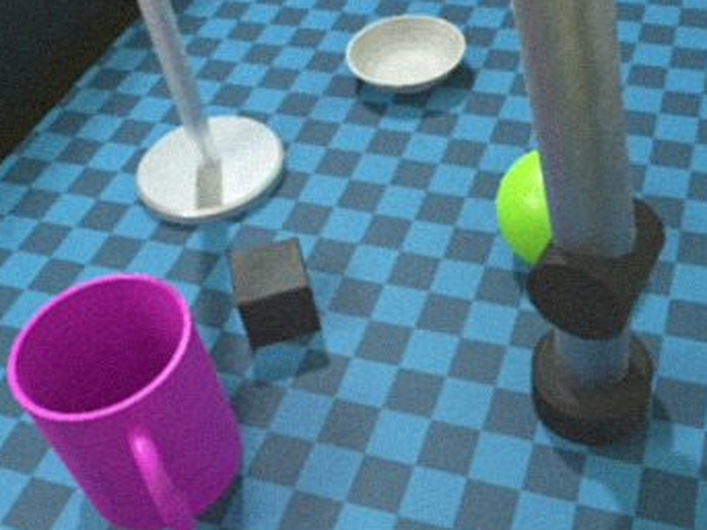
- In this image, is point (675, 328) over 40 centimetres away from the camera? Yes or no?
- Yes
- Along the viewing direction, how far away is the bowl at (405, 52)? Use cm.
- Roughly 78.5 centimetres
- distance camera the mug at (110, 366)
Use cm.
- Roughly 54.9 centimetres
- please estimate depth for point (180, 302)
Use cm.
- Roughly 48.5 centimetres
- I wonder if point (87, 399) is further away from the camera than point (155, 184). Yes or no?
- No
